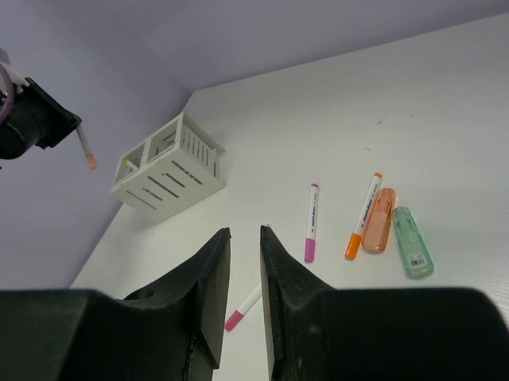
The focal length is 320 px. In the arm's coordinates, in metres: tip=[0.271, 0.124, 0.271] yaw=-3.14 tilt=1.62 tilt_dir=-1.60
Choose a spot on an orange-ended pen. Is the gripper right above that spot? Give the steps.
Orange-ended pen: at (355, 238)
Going straight down, the gripper lands at: (396, 359)
Offset right in the image ≈ -0.005 m
Offset up in the image ≈ 0.133 m
Image right, in the arm's axes = (cos(yaw), sin(yaw)) = (cos(-3.14), sin(-3.14)) = (-1.000, -0.002)
Image up, in the arm's axes = (-sin(yaw), cos(yaw)) = (0.002, -1.000)
Move = offset right * image right + offset up * image up = -0.005 * (-1.000, -0.002) + 0.133 * (0.002, -1.000) = (0.005, -0.133) m
Goal = tip + move = (0.271, 0.124) + (0.005, -0.133) = (0.276, -0.009) m
Length of the move = sqrt(0.005^2 + (-0.133)^2) = 0.133 m
Lined up (within 0.02 m)? 0.133 >= 0.02, so no
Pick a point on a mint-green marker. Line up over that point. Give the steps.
Mint-green marker: at (416, 258)
Going straight down, the gripper lands at: (396, 359)
Offset right in the image ≈ 0.051 m
Offset up in the image ≈ 0.083 m
Image right, in the arm's axes = (cos(yaw), sin(yaw)) = (cos(-3.14), sin(-3.14)) = (-1.000, -0.002)
Image up, in the arm's axes = (-sin(yaw), cos(yaw)) = (0.002, -1.000)
Move = offset right * image right + offset up * image up = 0.051 * (-1.000, -0.002) + 0.083 * (0.002, -1.000) = (-0.051, -0.083) m
Goal = tip + move = (0.271, 0.124) + (-0.051, -0.083) = (0.220, 0.041) m
Length of the move = sqrt((-0.051)^2 + (-0.083)^2) = 0.097 m
Lined up to begin with (within 0.02 m)? 0.097 >= 0.02, so no
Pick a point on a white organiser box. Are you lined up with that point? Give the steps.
White organiser box: at (176, 160)
Going straight down, the gripper lands at: (396, 359)
Offset right in the image ≈ -0.248 m
Offset up in the image ≈ 0.337 m
Image right, in the arm's axes = (cos(yaw), sin(yaw)) = (cos(-3.14), sin(-3.14)) = (-1.000, -0.002)
Image up, in the arm's axes = (-sin(yaw), cos(yaw)) = (0.002, -1.000)
Move = offset right * image right + offset up * image up = -0.248 * (-1.000, -0.002) + 0.337 * (0.002, -1.000) = (0.249, -0.337) m
Goal = tip + move = (0.271, 0.124) + (0.249, -0.337) = (0.520, -0.213) m
Length of the move = sqrt(0.249^2 + (-0.337)^2) = 0.419 m
Lined up (within 0.02 m)? 0.419 >= 0.02, so no
